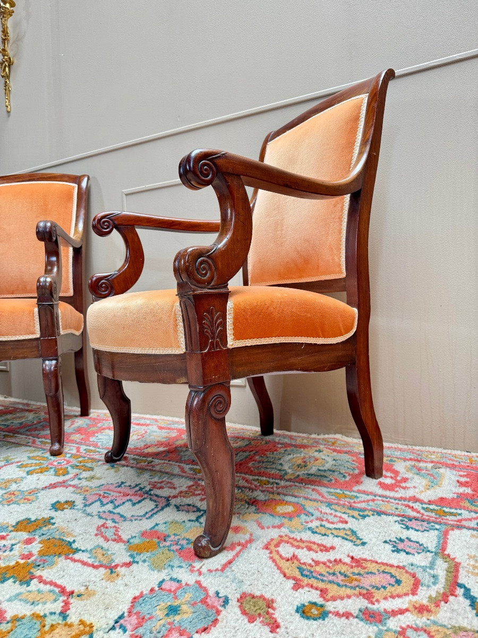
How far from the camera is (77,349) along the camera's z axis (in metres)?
1.88

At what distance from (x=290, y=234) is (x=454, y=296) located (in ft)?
1.76

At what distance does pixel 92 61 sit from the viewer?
2.12 m

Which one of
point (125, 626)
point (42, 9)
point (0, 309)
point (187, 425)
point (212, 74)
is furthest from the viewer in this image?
point (42, 9)

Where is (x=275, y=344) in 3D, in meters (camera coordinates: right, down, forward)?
(0.07, 0.05, 0.90)

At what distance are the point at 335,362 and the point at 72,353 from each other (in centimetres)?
156

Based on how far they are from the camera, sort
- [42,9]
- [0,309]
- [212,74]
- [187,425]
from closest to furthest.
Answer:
[187,425] < [0,309] < [212,74] < [42,9]

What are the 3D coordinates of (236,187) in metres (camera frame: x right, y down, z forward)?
(0.00, -0.24, 0.83)

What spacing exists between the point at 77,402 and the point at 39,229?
39.1 inches

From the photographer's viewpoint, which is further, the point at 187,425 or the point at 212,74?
the point at 212,74

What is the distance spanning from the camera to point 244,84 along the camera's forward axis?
1.70 m

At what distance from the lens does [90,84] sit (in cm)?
213

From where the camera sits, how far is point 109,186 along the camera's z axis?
2.10 meters

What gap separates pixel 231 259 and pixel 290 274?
0.48 metres

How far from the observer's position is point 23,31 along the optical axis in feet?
7.70

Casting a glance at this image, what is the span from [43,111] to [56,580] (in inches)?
89.0

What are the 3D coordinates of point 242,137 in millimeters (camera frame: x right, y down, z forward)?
(13, -681, 1706)

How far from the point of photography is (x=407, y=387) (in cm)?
142

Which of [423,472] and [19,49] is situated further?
[19,49]

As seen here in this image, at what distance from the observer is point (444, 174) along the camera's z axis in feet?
4.42

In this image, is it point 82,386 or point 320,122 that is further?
point 82,386

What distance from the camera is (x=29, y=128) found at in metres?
2.38

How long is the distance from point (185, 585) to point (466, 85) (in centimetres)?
145
